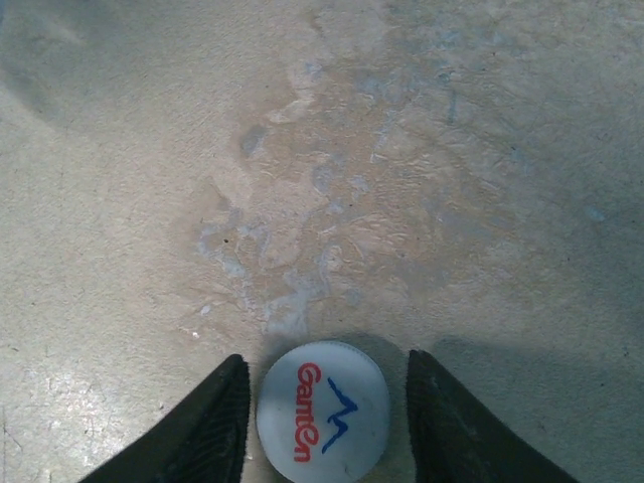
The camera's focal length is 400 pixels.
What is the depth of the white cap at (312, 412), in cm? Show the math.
True size ≈ 3.1 cm
Opposite edges: (257, 412), (389, 412)
Apparent size = 389 - 257 = 132 px
Depth = focal length * true size / apparent size = 400 * 3.1 / 132 = 9.4 cm
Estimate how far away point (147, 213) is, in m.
0.116
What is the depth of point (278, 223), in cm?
11.3
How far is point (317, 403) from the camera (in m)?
0.090
